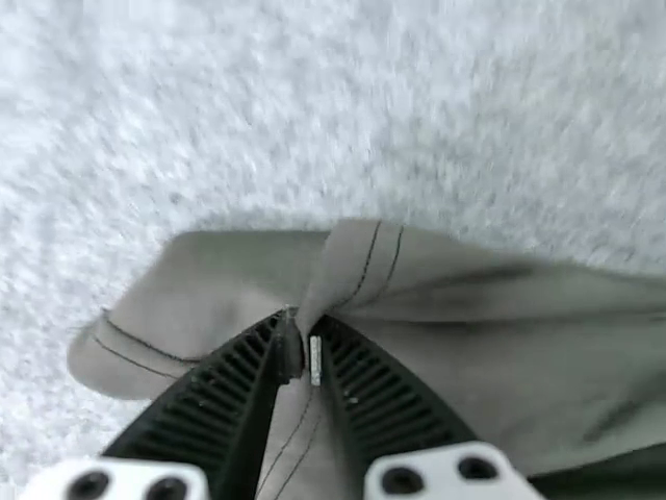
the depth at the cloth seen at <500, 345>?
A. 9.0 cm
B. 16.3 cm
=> B
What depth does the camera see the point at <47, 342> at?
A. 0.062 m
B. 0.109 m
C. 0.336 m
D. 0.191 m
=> D
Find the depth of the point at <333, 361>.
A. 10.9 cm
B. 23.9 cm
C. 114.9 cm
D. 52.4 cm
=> A
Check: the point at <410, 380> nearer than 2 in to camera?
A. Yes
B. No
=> B
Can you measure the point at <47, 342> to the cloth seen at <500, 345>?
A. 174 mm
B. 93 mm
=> A
